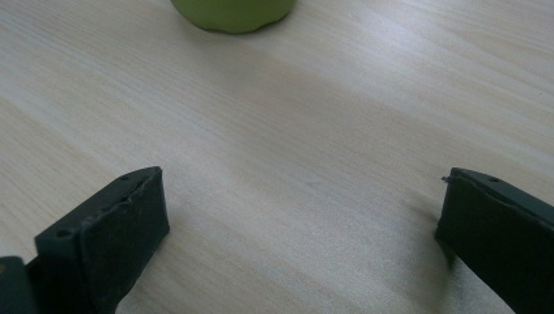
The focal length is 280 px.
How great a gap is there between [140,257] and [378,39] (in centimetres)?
13.8

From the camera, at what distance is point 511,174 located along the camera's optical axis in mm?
109

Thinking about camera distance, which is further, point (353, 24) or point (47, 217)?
point (353, 24)

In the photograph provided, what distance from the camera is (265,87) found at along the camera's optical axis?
0.414 ft

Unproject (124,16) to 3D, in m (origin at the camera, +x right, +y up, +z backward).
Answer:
(-0.078, 0.073, -0.146)

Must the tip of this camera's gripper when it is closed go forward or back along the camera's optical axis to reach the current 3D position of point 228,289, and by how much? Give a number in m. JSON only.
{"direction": "back", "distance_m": 0.023}

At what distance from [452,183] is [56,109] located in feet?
0.496

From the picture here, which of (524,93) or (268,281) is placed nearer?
(268,281)

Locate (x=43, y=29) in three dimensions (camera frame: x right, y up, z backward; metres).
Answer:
(-0.116, 0.064, -0.141)

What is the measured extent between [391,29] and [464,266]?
0.113 meters

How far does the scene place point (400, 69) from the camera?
131 millimetres

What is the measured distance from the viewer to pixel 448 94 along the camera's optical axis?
0.412ft

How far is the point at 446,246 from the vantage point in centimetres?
9.6

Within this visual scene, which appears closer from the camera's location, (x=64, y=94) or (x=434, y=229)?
(x=434, y=229)

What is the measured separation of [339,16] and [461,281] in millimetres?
130

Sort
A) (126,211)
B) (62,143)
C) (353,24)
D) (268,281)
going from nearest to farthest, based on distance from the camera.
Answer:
(126,211), (268,281), (62,143), (353,24)

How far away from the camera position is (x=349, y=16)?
0.147 m

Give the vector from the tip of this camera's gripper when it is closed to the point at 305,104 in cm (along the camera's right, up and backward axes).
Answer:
(0.4, 3.1, -1.0)

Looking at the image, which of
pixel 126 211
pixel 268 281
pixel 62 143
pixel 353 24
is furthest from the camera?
pixel 353 24

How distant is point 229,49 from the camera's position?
0.136m

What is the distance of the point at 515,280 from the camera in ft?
0.210

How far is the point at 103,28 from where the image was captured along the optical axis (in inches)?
5.58

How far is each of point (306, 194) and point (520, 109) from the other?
0.103 metres

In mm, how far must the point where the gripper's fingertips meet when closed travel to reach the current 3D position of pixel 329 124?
26

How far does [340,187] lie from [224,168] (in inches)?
1.75

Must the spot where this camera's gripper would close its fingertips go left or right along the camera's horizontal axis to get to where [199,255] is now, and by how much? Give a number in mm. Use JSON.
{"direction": "left", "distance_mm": 34}

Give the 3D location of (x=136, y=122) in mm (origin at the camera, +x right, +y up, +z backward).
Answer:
(-58, 15, -117)
